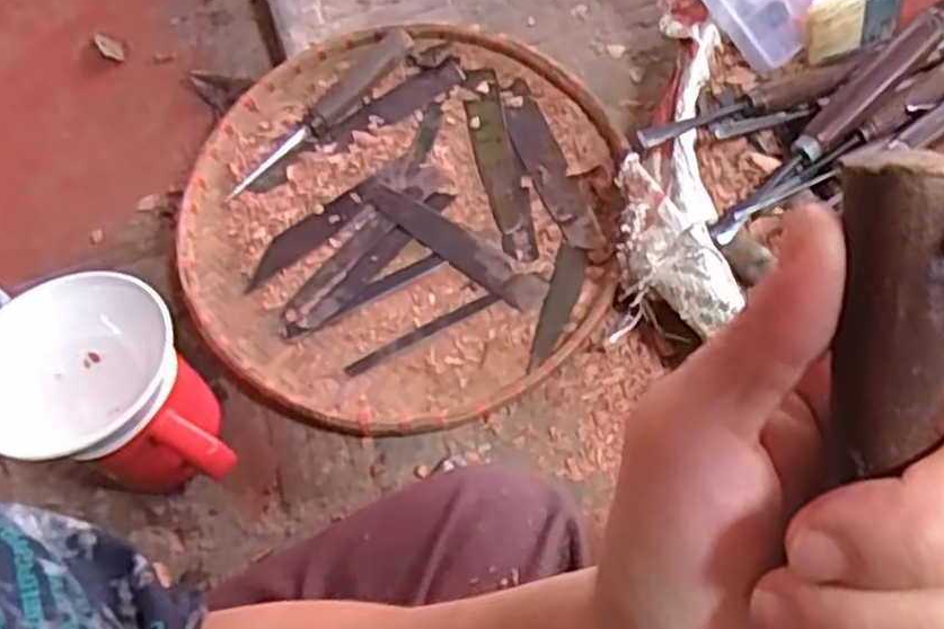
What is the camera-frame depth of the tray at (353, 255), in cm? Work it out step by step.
Opposite edges: (173, 232), (618, 232)
True size across the line of sight ≈ 29.0 cm
Apparent size = 618 - 173 = 445 px
Focal length ≈ 850 px
Depth = focal length × true size / apparent size = 850 × 29.0 / 445 = 55.4 cm
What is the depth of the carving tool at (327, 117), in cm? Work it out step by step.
Opposite edges: (230, 200), (402, 29)
True size across the line of sight ≈ 16.7 cm
Apparent size = √((402 - 230)² + (200 - 29)²) = 243 px
Depth = focal length × true size / apparent size = 850 × 16.7 / 243 = 58.4 cm
